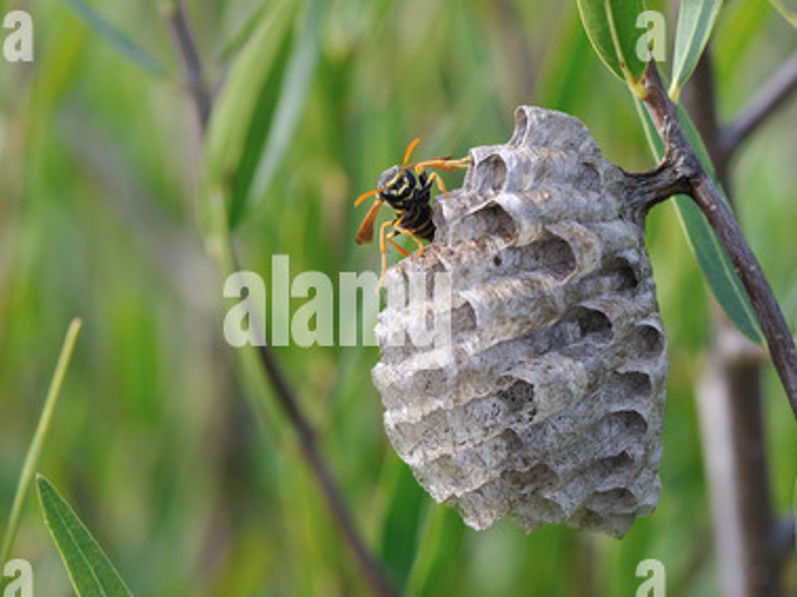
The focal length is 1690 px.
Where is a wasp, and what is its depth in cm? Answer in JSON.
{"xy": [405, 203], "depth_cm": 20.6}
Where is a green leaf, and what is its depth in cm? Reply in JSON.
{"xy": [36, 446], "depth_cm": 19.7}
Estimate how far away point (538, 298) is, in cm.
18.6
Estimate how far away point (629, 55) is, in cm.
18.0
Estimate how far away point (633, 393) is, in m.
0.19
